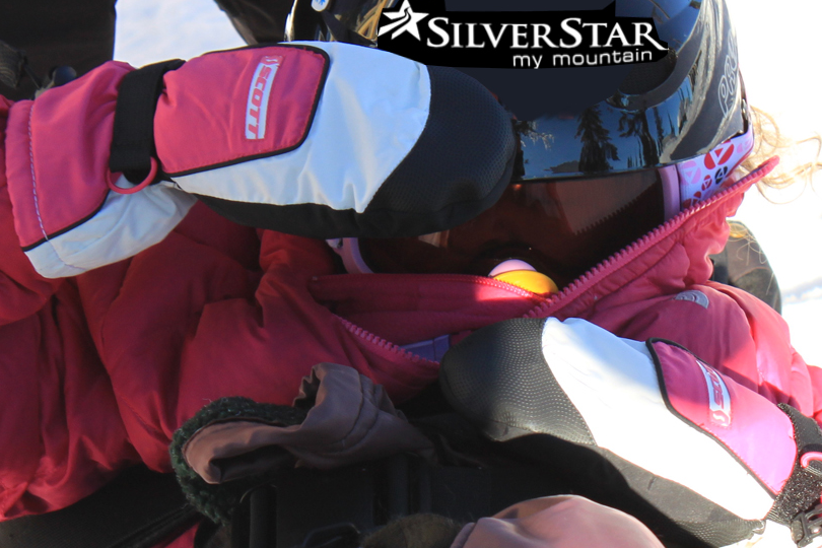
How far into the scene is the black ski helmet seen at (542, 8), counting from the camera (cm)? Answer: 91.4 centimetres
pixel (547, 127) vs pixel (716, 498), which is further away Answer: pixel (547, 127)
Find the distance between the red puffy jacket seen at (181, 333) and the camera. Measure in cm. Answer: 88.2 centimetres
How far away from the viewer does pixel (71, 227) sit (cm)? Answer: 77.1 centimetres
